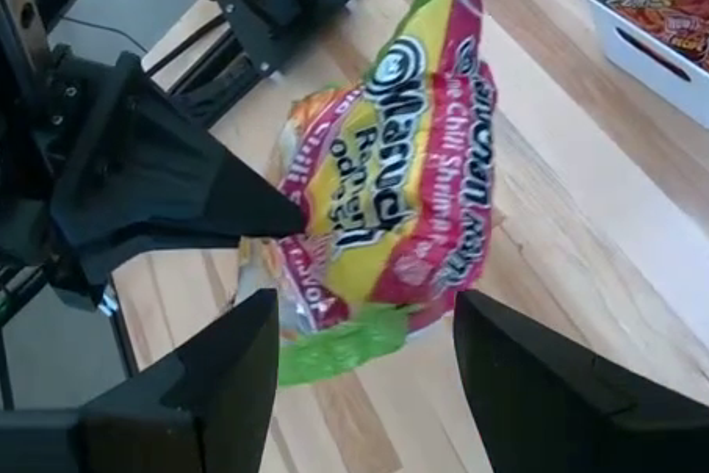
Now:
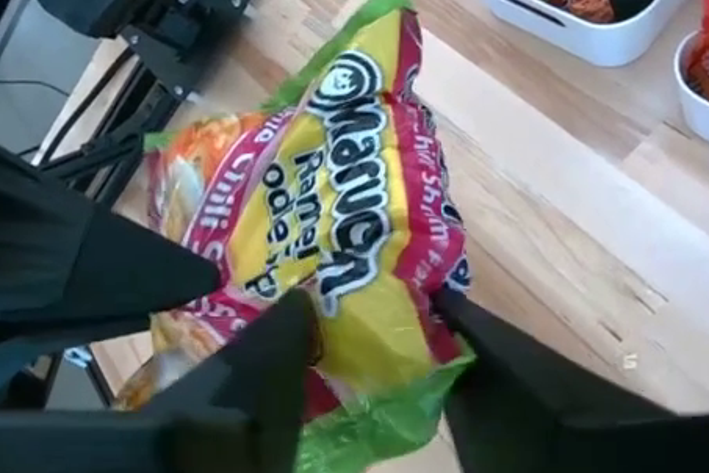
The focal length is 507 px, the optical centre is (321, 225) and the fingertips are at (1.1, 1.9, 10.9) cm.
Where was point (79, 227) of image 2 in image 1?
[215, 163]
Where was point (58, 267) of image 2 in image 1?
[198, 190]
